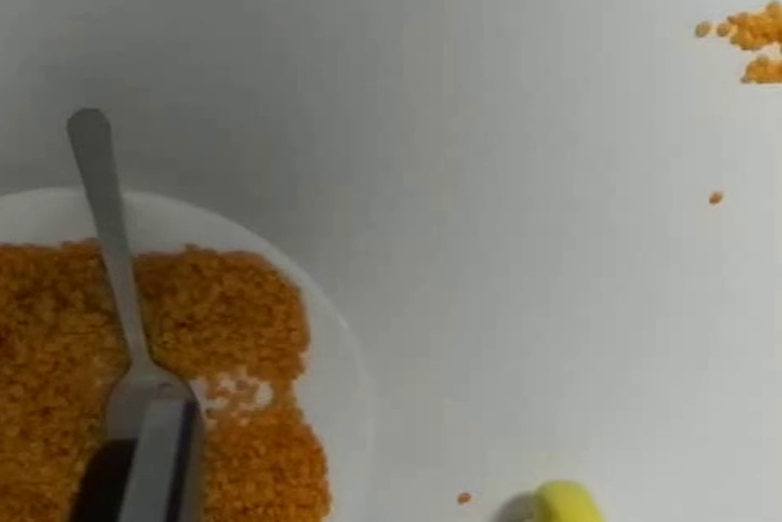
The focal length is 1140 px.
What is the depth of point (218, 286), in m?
0.372
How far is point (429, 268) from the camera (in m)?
0.386
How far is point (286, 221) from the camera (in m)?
0.374
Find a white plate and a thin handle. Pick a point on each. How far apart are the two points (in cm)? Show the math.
White plate: pixel (42, 215), depth ~ 36.5 cm
Thin handle: pixel (87, 123), depth ~ 35.4 cm
Difference across the image ~ 3.2 cm
Depth difference = 36.5 - 35.4 = 1.1 cm
Total distance = sqrt(difference across the image**2 + depth difference**2) = sqrt(3.2**2 + 1.1**2) = 3.4 cm
